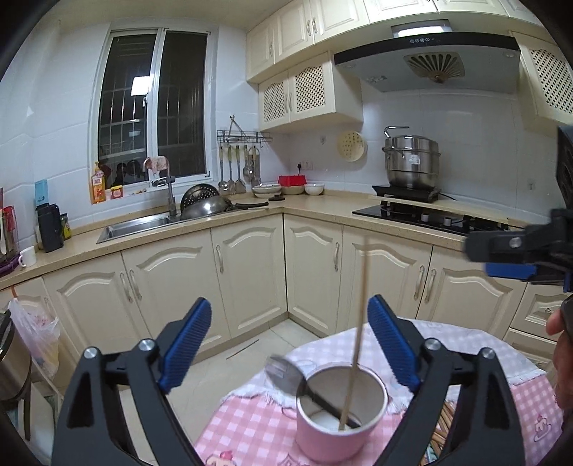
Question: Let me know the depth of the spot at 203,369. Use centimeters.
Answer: Depth: 101.3 centimeters.

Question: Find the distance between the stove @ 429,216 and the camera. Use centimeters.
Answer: It's about 74.1 centimeters away.

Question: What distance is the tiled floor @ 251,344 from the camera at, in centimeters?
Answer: Somewhere near 123.9 centimeters.

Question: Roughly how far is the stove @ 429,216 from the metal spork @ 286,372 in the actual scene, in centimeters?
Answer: That's roughly 82.9 centimeters.

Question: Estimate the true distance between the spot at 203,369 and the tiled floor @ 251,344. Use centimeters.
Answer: About 34.0 centimeters apart.

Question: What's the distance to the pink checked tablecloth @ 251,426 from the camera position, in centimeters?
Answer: Close to 20.1 centimeters.

